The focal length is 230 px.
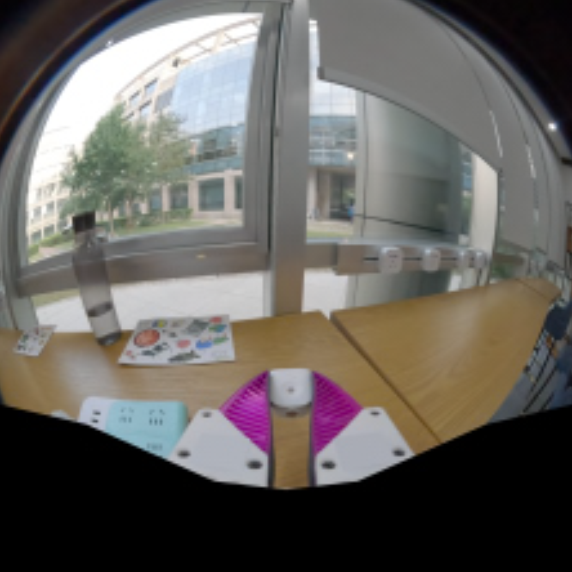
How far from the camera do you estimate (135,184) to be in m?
0.389

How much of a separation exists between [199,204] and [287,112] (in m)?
0.272

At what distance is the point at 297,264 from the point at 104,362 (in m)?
0.427

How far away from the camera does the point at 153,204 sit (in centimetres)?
42.1

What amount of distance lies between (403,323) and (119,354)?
57.4 centimetres

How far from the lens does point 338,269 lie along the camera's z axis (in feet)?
1.799

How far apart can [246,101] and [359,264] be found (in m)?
0.488

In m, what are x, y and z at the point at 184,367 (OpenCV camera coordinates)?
(-0.159, 0.127, 0.312)

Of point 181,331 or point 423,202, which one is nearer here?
point 181,331

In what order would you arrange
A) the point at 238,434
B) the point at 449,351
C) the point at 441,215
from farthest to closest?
the point at 441,215, the point at 449,351, the point at 238,434

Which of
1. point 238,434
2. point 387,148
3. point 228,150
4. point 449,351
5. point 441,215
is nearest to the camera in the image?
point 238,434

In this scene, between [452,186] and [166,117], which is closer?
[166,117]

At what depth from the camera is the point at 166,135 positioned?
0.365 meters

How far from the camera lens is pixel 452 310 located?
1.603 ft

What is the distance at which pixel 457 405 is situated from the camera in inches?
8.48

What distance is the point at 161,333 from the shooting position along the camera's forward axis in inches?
15.05

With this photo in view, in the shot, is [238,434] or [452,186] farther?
[452,186]

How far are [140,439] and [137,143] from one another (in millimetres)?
563

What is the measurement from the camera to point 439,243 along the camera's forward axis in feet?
2.346

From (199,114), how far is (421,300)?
29.22 inches

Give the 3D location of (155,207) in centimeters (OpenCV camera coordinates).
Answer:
(-29.4, -17.7, 42.5)

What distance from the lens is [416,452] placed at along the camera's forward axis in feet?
0.556

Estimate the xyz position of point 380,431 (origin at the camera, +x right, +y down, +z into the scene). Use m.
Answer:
(0.040, 0.062, 0.074)
